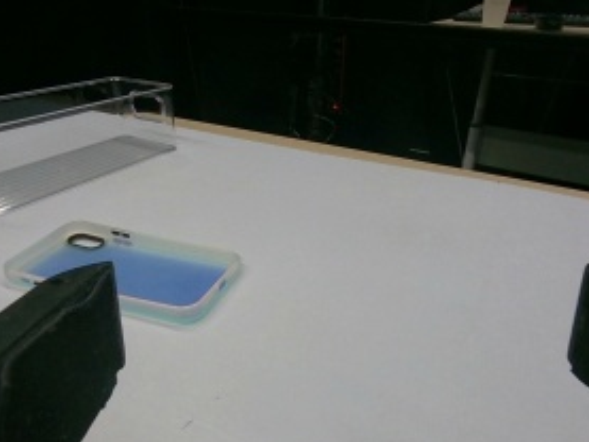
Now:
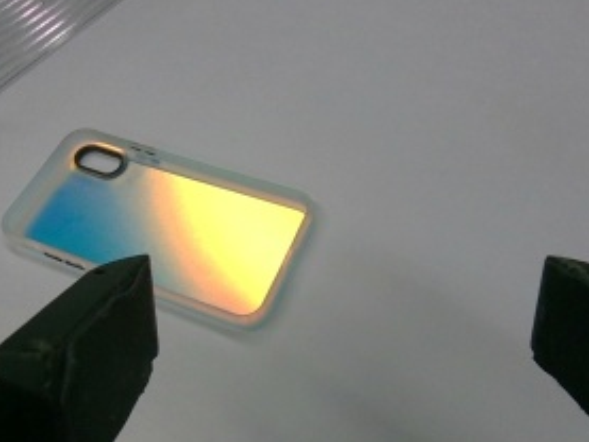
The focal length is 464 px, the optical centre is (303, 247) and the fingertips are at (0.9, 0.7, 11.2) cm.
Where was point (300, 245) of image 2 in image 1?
[229, 278]
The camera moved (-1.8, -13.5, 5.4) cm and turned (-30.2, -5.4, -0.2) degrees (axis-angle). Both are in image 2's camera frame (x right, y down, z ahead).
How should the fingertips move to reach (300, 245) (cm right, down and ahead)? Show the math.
Same point in image 1: (229, 278)
Lens distortion: small
Without the rotation = (229, 278) rotated by (30.2, 5.4, 0.2) degrees = (269, 18)
Parallax in y = 18 - 245 = -227 px
Pixels from centre = 18 - 247 = -229 px
Depth = (focal length * move down - pixels from centre * move ahead) / parallax = (464 * (-13.5) - (-229) * 5.4) / (-227) = (-6264 - (-1236.6)) / (-227) = -5027.4 / (-227) = 22.1 cm
Right of the camera = (x - centre x) * depth / focal length = (300 - 303) * 22.1 / 464 = -0.1 cm
Down from the camera = (y - centre y) * depth / focal length = (245 - 247) * 22.1 / 464 = -0.1 cm
Offset = (right, down, depth) - fingertips = (-0.1, -0.1, 22.1) - (0.9, 0.7, 11.2) = (-1.0, -0.8, 10.9) cm
Is that point where the fingertips would close? no
